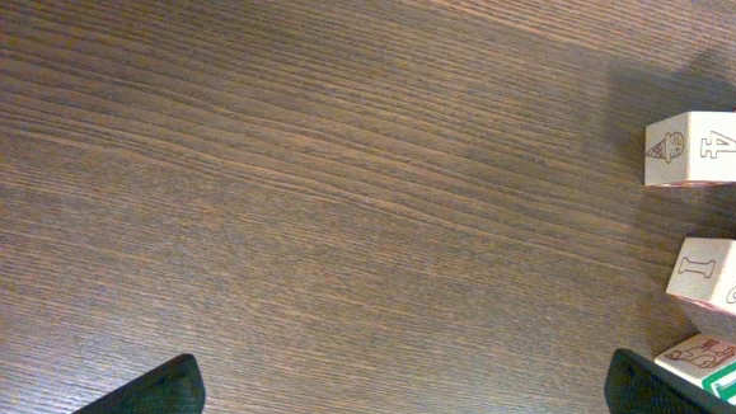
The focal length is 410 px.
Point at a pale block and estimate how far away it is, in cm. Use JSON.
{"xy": [695, 144], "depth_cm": 17.7}
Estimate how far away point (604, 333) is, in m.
0.208
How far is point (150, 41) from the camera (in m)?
0.189
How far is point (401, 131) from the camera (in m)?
0.199
